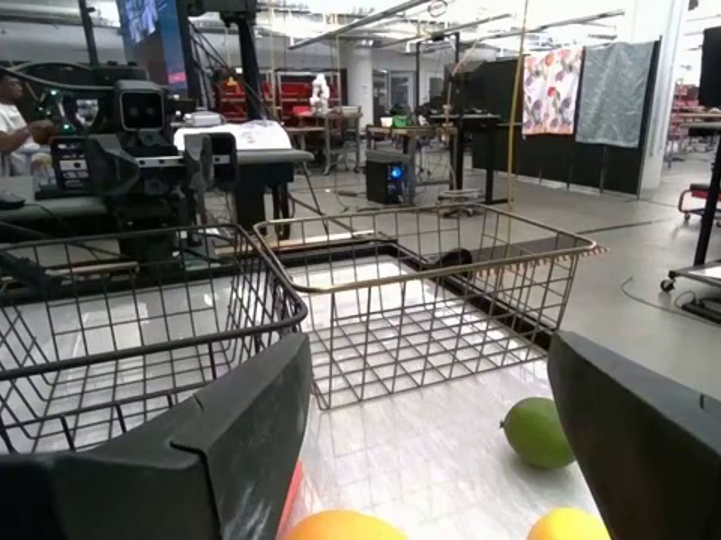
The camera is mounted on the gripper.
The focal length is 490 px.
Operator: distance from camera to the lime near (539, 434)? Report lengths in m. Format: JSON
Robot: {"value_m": 0.32}
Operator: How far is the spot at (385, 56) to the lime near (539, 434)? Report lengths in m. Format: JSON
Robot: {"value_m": 5.57}
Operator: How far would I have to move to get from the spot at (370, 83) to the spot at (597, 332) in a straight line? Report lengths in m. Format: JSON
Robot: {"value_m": 3.83}
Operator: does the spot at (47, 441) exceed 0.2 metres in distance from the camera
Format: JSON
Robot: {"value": true}
